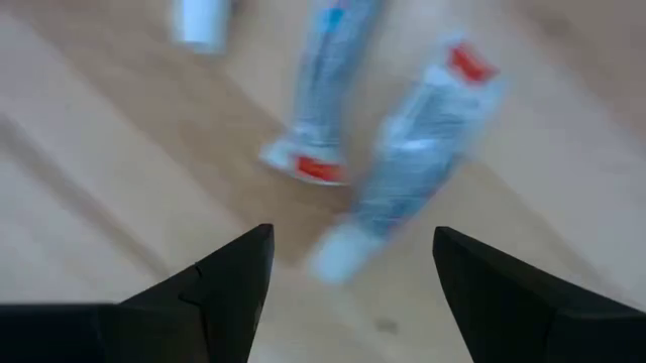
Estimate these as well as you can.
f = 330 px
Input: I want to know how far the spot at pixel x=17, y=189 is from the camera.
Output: 16.5 cm
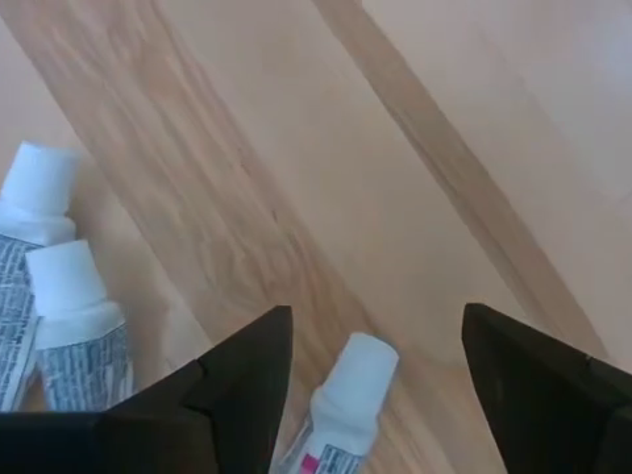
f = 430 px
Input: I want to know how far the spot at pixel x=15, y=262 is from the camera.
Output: 13.2 cm
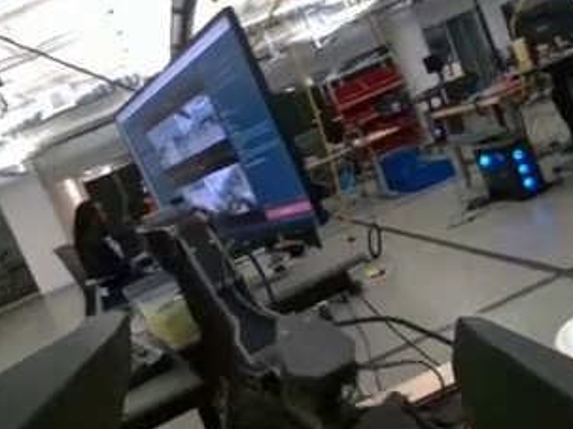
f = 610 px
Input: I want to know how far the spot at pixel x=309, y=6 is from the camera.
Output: 531.0 cm
